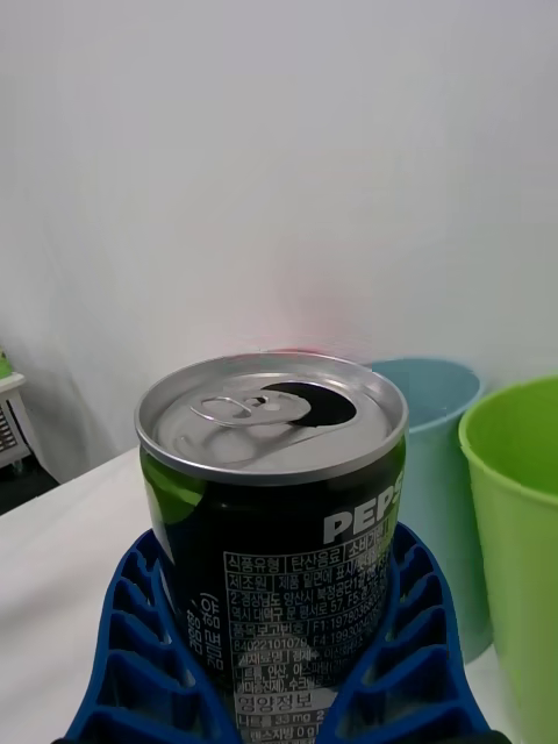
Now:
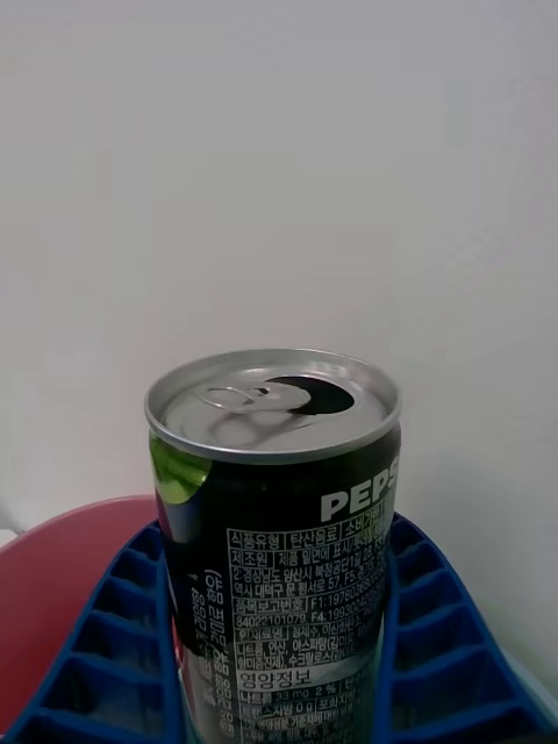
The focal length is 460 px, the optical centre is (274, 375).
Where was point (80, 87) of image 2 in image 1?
[244, 124]
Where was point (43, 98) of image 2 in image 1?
[223, 131]
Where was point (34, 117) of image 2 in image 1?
[217, 142]
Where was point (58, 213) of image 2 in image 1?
[227, 193]
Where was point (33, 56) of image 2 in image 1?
[219, 111]
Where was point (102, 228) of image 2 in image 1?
[253, 197]
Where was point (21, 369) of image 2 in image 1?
[195, 300]
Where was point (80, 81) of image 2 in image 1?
[244, 121]
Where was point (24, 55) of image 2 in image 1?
[214, 111]
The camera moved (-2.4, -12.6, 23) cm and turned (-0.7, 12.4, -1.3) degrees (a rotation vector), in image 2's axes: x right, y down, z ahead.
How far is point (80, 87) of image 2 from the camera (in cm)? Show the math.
Match in image 1: (244, 124)
Lens distortion: too large to triangulate
Depth by eye ≈ 26.4 cm
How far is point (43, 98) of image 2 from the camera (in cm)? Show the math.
Match in image 1: (223, 131)
Lens distortion: too large to triangulate
Depth by eye ≈ 28.2 cm
